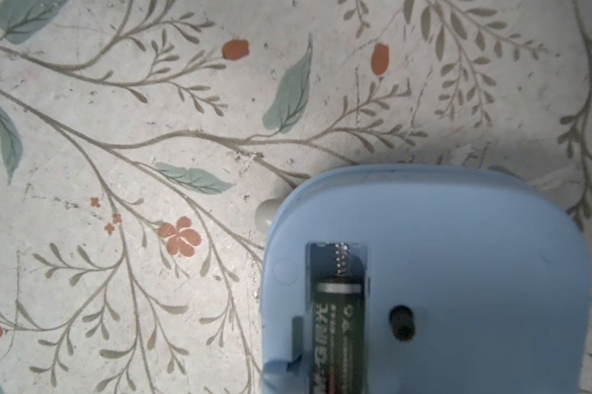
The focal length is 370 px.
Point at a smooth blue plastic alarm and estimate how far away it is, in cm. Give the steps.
Position in the image: (468, 345)
Opposite edges: (261, 321), (585, 338)
Apparent size = sqrt((585 - 261)^2 + (338 - 321)^2) = 324 px
Real size: about 8.8 cm
Distance from the camera = focal length * real size / apparent size = 370 * 8.8 / 324 = 10.0 cm
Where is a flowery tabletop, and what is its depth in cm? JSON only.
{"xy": [100, 119], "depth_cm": 13.2}
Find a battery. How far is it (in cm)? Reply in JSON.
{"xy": [337, 345], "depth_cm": 9.7}
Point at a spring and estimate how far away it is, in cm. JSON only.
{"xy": [341, 258], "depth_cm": 9.9}
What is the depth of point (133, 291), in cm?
14.4
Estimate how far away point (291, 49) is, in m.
0.125
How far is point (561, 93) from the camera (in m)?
0.123
